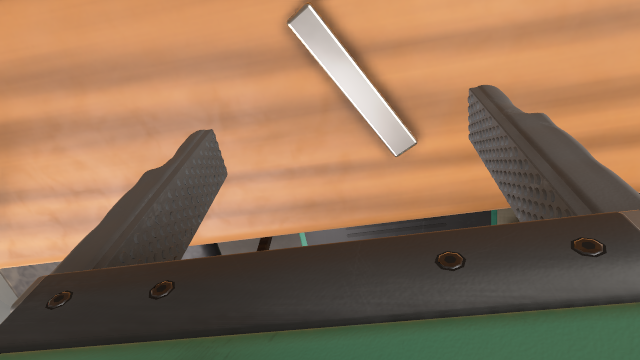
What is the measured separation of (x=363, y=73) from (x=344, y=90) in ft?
0.059

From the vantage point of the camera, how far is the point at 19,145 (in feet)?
1.143

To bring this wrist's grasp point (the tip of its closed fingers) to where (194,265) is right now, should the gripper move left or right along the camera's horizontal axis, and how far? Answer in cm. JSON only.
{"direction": "left", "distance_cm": 3.3}

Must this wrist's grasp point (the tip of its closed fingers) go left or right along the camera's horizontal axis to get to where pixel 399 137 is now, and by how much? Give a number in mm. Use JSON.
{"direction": "right", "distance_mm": 51}

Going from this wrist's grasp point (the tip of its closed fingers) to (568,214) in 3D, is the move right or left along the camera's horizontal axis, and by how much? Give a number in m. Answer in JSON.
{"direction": "right", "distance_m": 0.046}

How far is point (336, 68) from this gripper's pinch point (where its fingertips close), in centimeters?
12.3

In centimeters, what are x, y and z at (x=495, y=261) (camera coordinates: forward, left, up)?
(6.5, -2.8, -1.3)

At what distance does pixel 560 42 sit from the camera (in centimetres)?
28.3

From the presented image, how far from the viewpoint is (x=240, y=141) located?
334mm

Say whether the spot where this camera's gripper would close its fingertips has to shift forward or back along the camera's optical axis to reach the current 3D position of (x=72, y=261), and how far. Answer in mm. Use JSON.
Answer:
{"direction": "back", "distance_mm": 75}

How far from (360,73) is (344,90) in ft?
0.054

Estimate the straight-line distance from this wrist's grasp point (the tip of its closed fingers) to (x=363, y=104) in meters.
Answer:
0.127

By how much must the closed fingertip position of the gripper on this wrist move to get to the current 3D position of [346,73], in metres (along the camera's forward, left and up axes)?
(0.110, -0.010, 0.055)

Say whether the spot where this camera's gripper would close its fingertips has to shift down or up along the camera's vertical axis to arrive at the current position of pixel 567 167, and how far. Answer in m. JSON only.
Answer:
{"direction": "down", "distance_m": 0.017}

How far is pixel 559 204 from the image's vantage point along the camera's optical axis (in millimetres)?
96

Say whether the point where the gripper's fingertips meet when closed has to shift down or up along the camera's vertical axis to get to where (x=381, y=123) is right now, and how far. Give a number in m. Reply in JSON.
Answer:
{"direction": "up", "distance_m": 0.022}

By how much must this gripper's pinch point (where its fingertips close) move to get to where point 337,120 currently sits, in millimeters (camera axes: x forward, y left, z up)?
(135, -5, 25)

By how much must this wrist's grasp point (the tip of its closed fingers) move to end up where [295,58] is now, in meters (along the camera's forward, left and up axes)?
(0.115, 0.026, 0.067)

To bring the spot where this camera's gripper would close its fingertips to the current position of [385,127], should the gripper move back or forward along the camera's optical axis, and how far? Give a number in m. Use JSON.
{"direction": "forward", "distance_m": 0.127}

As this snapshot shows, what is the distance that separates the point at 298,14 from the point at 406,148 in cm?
12.5
